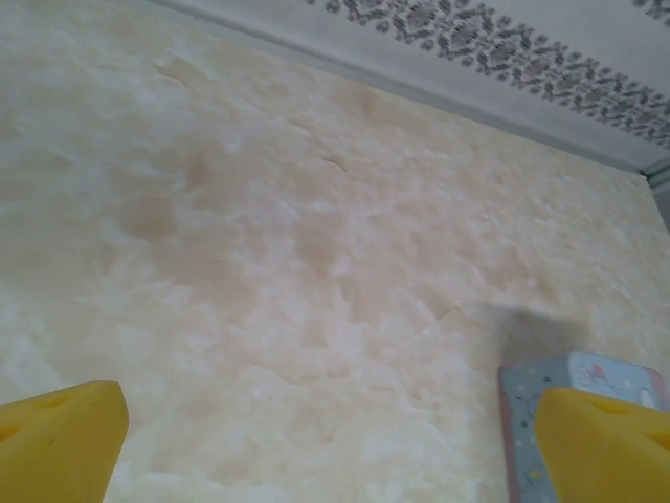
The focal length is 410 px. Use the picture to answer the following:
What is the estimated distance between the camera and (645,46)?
487mm

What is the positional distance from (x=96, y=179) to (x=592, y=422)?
31.2cm

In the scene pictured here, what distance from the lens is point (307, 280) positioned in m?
0.332

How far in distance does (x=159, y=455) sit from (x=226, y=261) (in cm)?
13.4

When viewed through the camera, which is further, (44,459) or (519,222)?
(519,222)

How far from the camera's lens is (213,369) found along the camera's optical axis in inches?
10.85

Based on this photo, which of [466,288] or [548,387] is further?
[466,288]

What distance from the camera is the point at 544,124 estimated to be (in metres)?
0.595

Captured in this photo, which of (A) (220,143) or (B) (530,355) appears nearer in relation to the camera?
(A) (220,143)

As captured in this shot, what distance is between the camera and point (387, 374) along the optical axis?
13.07 inches

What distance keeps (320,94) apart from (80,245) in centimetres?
26.7

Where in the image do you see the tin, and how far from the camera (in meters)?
(571, 378), 0.315 meters

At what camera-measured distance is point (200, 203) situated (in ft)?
1.037

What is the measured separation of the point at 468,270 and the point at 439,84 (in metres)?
0.247

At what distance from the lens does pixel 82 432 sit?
0.080m

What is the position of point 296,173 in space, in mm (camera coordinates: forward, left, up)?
(367, 28, 72)

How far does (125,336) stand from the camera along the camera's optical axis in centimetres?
26.0

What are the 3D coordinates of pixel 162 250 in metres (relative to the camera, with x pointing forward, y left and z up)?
(0.290, 0.117, 0.003)
